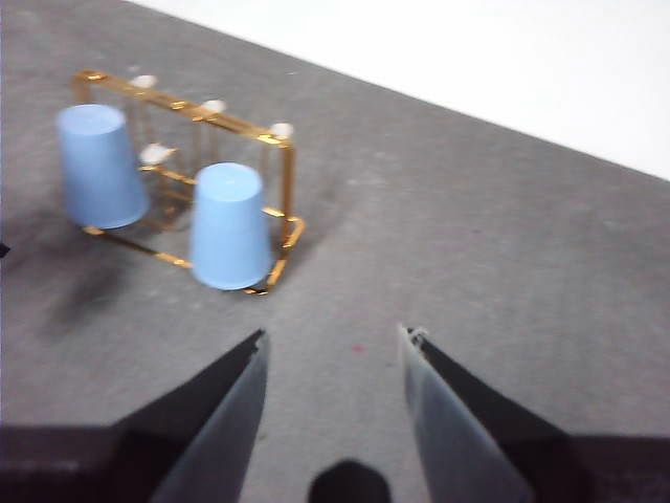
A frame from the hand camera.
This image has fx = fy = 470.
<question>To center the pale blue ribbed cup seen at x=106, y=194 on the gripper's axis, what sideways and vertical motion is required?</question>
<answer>Left by 233 millimeters, down by 45 millimeters.</answer>
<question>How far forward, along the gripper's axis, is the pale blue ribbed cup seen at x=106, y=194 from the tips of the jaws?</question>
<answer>350 millimeters.</answer>
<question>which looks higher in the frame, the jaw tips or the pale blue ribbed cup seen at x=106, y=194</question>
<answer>The pale blue ribbed cup seen at x=106, y=194.</answer>
